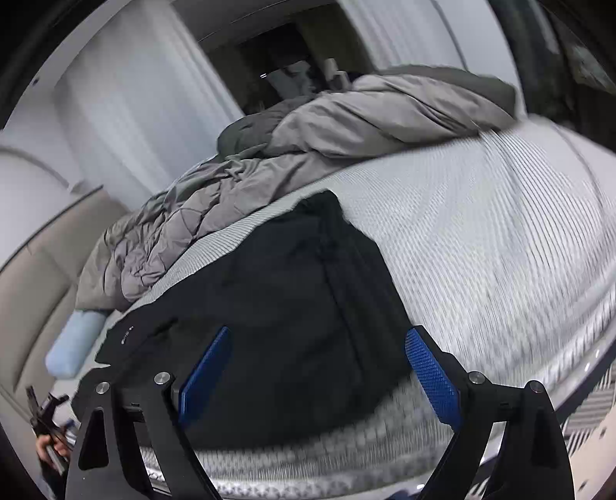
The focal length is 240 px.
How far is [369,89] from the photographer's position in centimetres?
47.6

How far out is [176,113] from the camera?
4.512 feet

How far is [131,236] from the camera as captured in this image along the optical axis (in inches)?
34.49

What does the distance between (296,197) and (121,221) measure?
932mm

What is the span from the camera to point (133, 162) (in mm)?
1488

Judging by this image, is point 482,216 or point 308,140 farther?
point 308,140

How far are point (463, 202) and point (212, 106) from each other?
5.816 feet

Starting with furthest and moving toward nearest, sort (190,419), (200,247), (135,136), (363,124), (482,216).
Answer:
(135,136) > (200,247) > (363,124) > (482,216) > (190,419)

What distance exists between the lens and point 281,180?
63.3cm

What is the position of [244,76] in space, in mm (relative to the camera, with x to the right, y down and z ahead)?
(-913, -2463, 2618)

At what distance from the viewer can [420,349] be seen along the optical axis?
92 mm

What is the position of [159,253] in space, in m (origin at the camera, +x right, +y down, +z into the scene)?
(-0.549, 0.004, 0.753)

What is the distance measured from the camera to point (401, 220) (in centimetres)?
30.6

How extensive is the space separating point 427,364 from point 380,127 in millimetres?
492

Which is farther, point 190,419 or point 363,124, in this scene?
point 363,124

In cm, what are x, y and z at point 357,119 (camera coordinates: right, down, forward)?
(10.9, -29.7, 46.9)

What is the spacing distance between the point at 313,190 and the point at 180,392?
549mm

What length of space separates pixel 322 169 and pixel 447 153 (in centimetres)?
32.0

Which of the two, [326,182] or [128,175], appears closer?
[326,182]

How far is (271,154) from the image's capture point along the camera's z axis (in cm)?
69.6

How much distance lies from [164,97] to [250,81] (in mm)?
1874

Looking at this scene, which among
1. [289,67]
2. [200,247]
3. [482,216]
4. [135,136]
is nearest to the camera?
[482,216]

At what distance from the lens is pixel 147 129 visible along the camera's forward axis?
4.527ft
